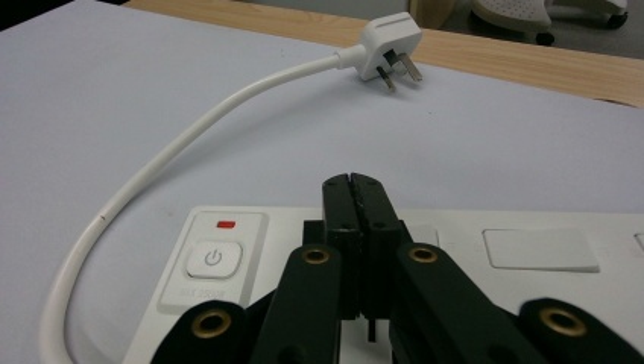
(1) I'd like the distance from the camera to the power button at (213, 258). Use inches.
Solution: 4.3 in
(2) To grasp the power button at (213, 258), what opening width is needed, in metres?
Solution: 0.013 m
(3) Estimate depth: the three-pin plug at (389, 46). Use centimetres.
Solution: 18.9 cm
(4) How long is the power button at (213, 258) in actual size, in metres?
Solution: 0.018 m
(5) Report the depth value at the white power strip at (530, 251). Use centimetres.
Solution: 10.0 cm
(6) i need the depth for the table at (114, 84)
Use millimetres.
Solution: 254 mm
